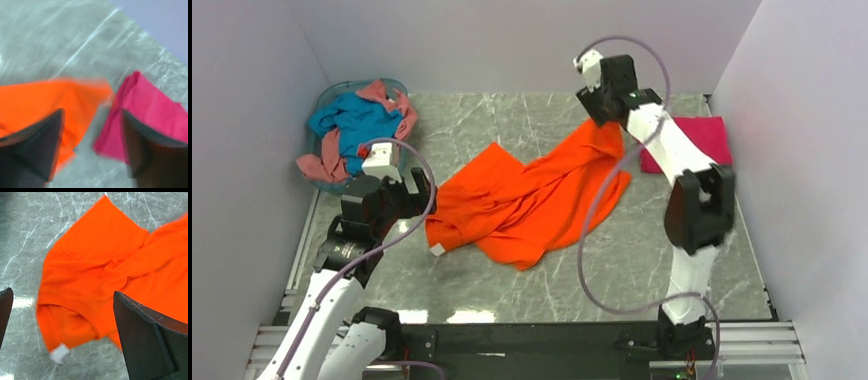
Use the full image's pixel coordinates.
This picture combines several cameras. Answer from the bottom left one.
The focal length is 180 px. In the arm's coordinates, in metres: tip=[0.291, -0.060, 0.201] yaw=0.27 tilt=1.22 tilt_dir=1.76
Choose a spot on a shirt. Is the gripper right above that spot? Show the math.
Shirt: pixel (106, 281)
Spot straight below the gripper: (44, 314)
Error right in the image: about 0.114 m
Error up in the image: about 0.067 m
Image right, in the arm's axes = (cos(yaw), sin(yaw)) = (cos(0.27), sin(0.27)) = (0.964, 0.267)
Image up, in the arm's axes = (-sin(yaw), cos(yaw)) = (-0.267, 0.964)
Move = error right * image right + error up * image up = 0.114 * (0.964, 0.267) + 0.067 * (-0.267, 0.964) = (0.092, 0.095) m
Target = tip + move = (0.291, -0.060) + (0.092, 0.095) = (0.383, 0.035) m
Distance to move = sqrt(0.092^2 + 0.095^2) = 0.132 m
Lined up (within 0.02 m)? 0.132 >= 0.02, so no
